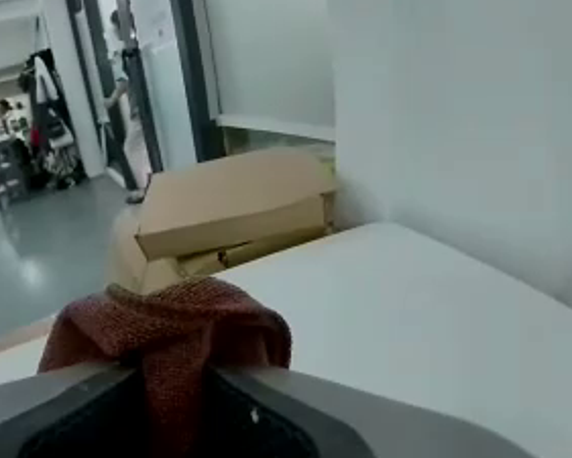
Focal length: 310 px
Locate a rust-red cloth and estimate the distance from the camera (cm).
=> (176, 320), 9.2 cm
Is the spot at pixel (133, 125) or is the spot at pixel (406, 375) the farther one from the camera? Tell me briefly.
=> Farther: the spot at pixel (133, 125)
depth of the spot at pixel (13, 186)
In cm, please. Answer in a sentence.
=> The depth is 257.0 cm.
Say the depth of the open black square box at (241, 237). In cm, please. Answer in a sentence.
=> I can't find the open black square box in this picture.
